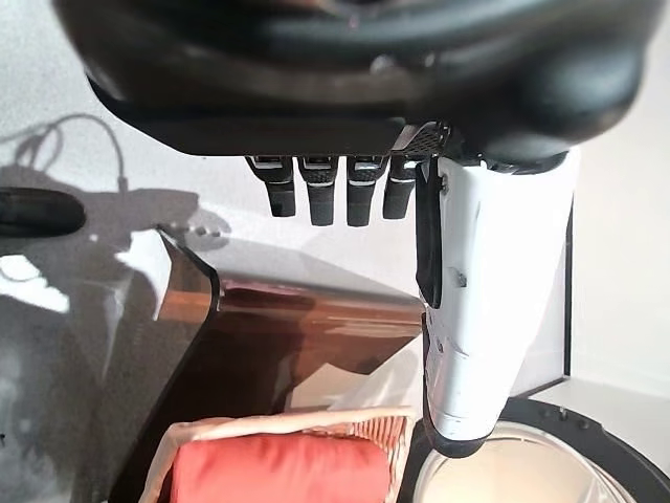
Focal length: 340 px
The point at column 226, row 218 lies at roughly 59.2 cm from the camera.
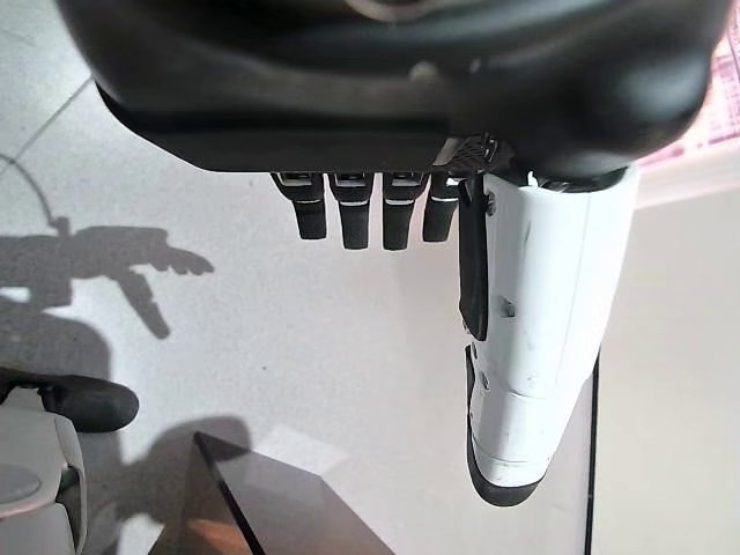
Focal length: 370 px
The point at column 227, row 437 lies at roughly 58.2 cm from the camera.
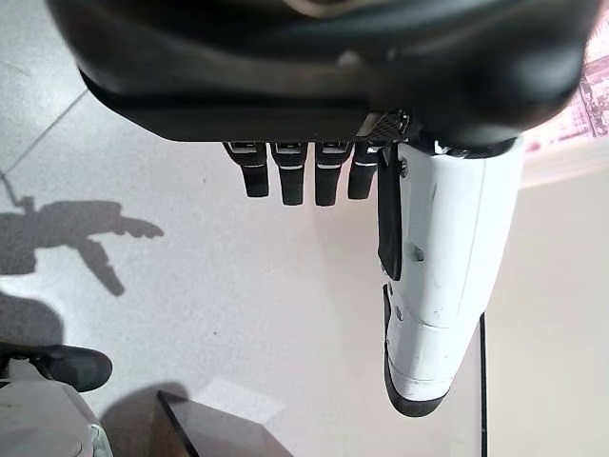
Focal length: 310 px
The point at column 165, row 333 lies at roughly 55.8 cm from the camera.
